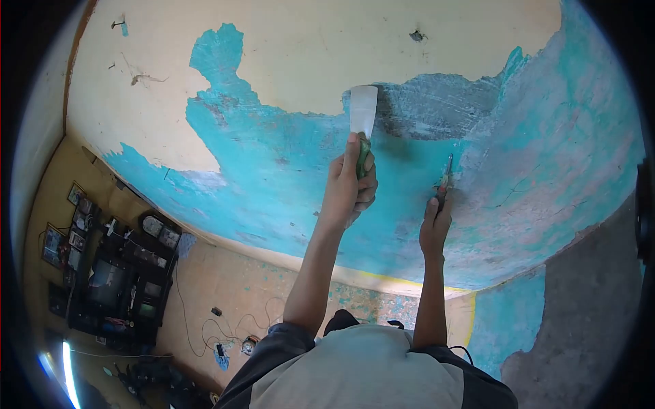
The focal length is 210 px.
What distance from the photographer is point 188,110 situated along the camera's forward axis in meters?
0.363

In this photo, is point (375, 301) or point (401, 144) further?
point (375, 301)

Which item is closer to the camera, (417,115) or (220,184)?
(417,115)

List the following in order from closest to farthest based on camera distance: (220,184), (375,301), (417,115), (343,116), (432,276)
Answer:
(417,115) < (343,116) < (432,276) < (220,184) < (375,301)

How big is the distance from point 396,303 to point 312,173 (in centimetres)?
184.5

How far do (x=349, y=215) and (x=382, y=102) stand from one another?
0.575 feet

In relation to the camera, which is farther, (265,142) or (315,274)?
(265,142)

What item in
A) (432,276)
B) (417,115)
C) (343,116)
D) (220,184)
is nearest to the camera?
(417,115)

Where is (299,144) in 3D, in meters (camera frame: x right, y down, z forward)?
(-0.064, -0.133, 0.405)

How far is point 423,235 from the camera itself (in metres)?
0.416

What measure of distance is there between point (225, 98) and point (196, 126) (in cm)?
16.5

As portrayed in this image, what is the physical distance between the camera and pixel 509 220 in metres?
0.398

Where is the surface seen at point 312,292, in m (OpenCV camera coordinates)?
(-0.032, 0.140, 0.342)

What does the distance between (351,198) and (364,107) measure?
132 millimetres

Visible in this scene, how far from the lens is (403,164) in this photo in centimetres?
38.0

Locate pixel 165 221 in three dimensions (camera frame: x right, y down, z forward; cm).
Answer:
(-235.8, 15.2, 229.3)

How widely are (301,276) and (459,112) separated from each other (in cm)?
36.1

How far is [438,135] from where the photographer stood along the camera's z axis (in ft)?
0.942

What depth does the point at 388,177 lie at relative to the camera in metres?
0.428

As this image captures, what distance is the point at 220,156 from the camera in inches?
20.42

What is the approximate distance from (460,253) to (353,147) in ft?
2.170

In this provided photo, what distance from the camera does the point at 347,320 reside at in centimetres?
89.3

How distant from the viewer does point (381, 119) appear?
29.9 centimetres
